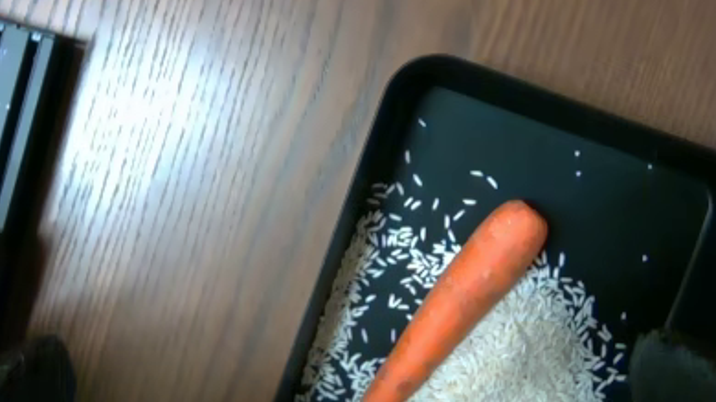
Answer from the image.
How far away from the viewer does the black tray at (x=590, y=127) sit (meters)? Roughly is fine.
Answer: It's roughly 0.29 metres from the lens.
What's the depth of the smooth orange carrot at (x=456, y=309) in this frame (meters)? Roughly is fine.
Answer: Looks like 0.29 metres.
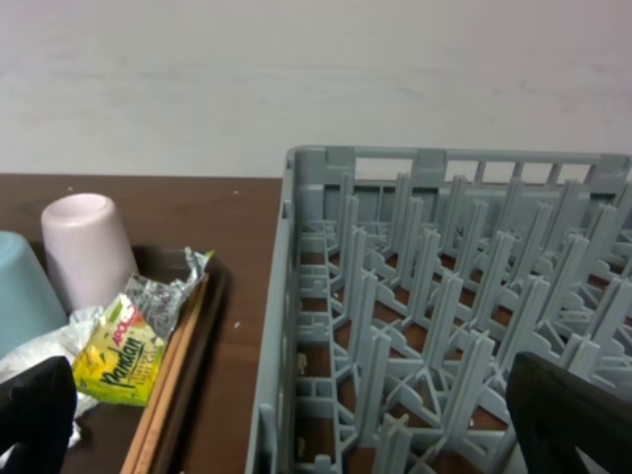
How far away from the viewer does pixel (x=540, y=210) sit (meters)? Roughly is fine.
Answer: It's roughly 0.36 metres from the lens.
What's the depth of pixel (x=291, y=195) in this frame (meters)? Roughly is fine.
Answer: Looks like 0.34 metres.
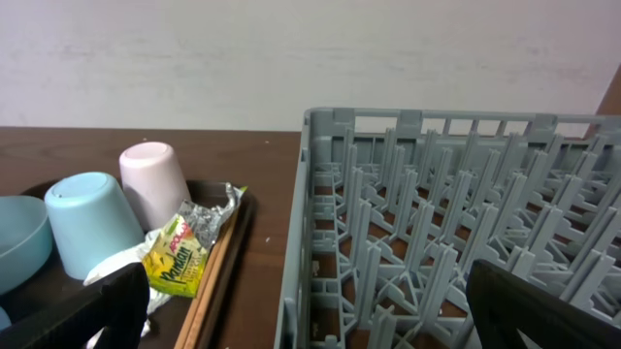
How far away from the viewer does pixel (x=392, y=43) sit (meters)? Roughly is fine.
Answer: It's roughly 0.53 metres from the lens.
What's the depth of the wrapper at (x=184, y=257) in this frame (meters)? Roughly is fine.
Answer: Looks like 0.30 metres.
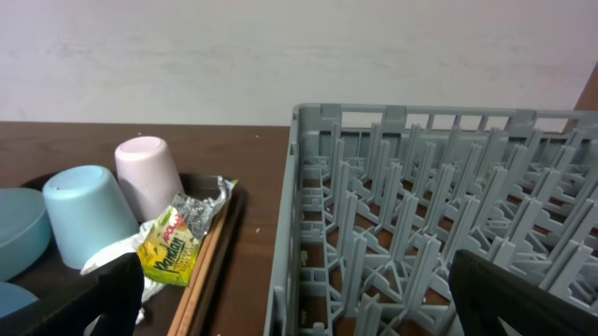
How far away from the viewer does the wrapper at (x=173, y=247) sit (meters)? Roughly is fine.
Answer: It's roughly 0.30 metres from the lens.
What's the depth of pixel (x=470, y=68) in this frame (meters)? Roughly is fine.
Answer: Looks like 0.55 metres.
